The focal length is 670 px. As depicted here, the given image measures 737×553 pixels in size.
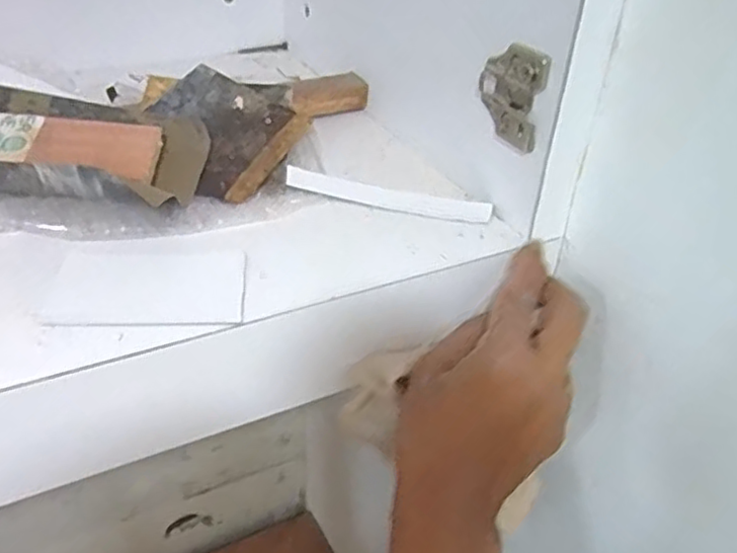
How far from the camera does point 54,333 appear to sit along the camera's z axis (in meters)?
0.307

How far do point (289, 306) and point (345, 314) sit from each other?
32mm

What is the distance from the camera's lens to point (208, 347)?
315 millimetres

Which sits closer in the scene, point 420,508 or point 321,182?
point 420,508

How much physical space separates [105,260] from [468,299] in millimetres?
200

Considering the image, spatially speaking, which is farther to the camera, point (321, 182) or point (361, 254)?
point (321, 182)

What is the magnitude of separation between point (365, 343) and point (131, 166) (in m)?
0.165

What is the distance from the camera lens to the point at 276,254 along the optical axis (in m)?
0.369

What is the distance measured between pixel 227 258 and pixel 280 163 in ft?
0.323

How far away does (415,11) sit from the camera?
0.629m

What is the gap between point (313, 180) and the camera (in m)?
0.432

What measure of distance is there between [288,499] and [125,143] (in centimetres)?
82.9

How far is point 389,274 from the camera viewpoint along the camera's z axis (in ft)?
1.175

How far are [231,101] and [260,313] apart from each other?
0.662 feet

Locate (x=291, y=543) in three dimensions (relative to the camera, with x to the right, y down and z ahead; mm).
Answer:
(-122, 419, 1055)

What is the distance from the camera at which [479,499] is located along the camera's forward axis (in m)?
0.332

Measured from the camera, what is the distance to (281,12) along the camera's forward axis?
0.623 m

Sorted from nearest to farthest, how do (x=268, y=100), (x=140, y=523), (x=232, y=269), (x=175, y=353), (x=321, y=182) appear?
1. (x=175, y=353)
2. (x=232, y=269)
3. (x=321, y=182)
4. (x=268, y=100)
5. (x=140, y=523)

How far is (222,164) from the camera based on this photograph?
1.386ft

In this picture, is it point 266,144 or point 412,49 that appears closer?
point 266,144

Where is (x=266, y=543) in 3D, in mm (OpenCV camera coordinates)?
(-159, 418, 1053)

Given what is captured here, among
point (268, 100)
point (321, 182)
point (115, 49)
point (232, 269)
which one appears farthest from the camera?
point (115, 49)

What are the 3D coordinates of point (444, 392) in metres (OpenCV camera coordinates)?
(0.039, 0.058, 0.339)
